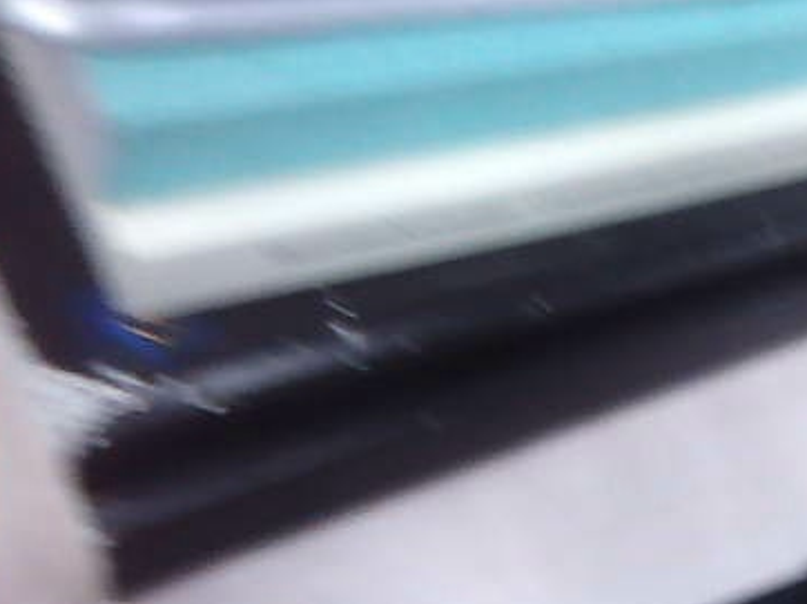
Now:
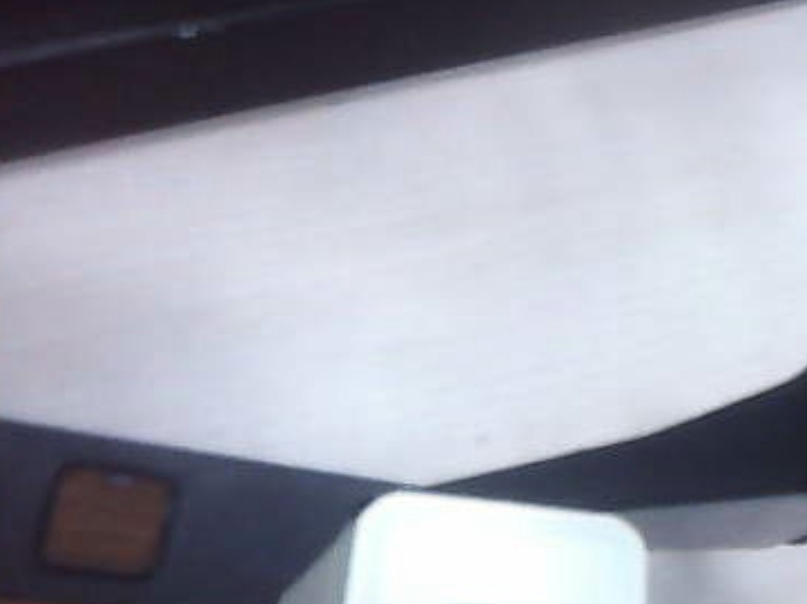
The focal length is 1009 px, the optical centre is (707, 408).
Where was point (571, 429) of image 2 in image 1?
out of view
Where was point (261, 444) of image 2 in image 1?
out of view
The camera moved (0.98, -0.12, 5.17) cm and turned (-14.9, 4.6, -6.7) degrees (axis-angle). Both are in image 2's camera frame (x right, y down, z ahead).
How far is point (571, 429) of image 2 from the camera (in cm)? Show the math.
Match in image 1: out of view, so can't triangulate
Depth by eye ~ 21.5 cm
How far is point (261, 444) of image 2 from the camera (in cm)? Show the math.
Match in image 1: out of view, so can't triangulate
Depth by eye ~ 18.8 cm
